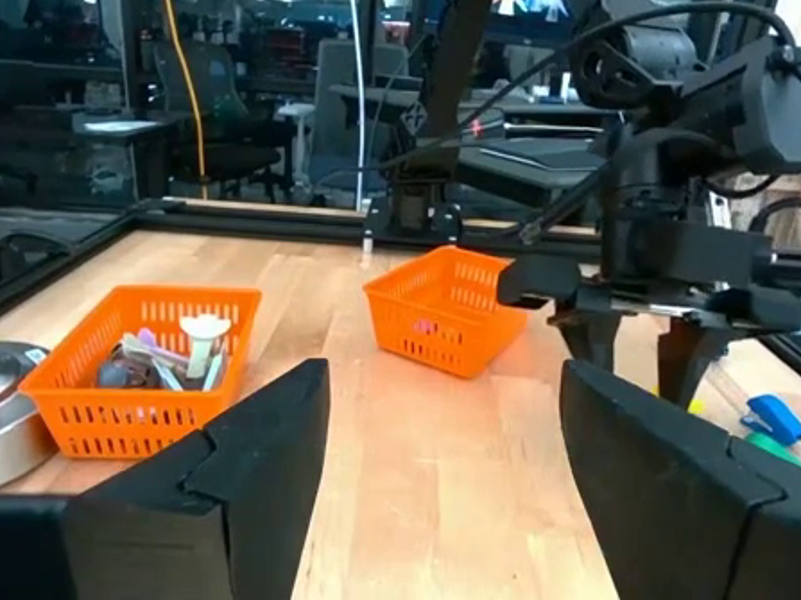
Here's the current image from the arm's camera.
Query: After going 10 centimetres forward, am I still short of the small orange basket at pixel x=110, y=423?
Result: Yes
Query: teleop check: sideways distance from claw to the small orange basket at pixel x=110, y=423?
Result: 17.1 centimetres left
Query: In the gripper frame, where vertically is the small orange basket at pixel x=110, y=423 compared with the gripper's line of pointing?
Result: 13.4 centimetres down
